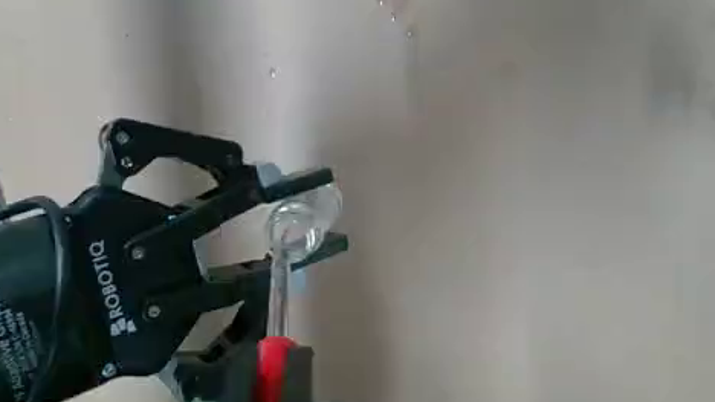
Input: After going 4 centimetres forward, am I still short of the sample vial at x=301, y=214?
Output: Yes
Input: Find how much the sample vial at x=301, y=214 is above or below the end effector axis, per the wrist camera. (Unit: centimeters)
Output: Shift 2.6 centimetres up to line up.
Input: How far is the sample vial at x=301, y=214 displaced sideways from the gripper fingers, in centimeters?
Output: That's 0.6 centimetres right.
